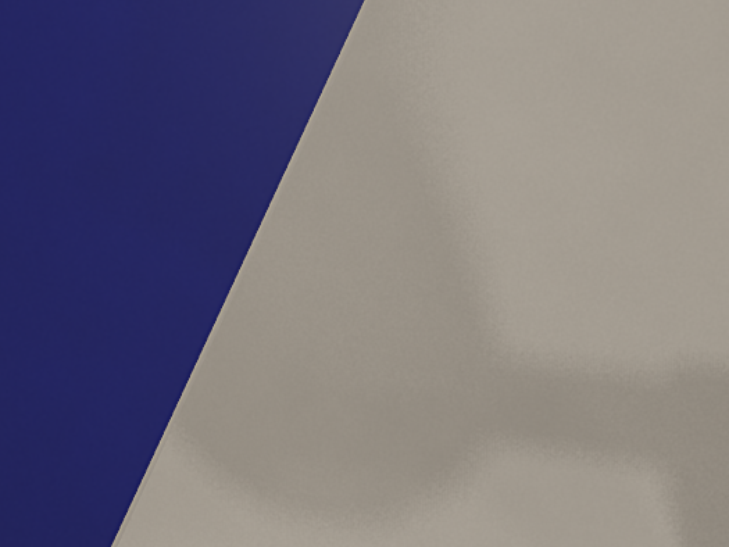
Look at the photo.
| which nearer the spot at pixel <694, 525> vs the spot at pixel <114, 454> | the spot at pixel <694, 525> |
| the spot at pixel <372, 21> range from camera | 6.5 in |
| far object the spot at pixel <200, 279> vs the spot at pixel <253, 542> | the spot at pixel <200, 279> |
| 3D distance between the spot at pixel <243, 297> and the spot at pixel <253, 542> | 2.2 in |
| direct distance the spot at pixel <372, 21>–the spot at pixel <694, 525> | 4.7 in |
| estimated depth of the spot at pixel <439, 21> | 6.4 in |
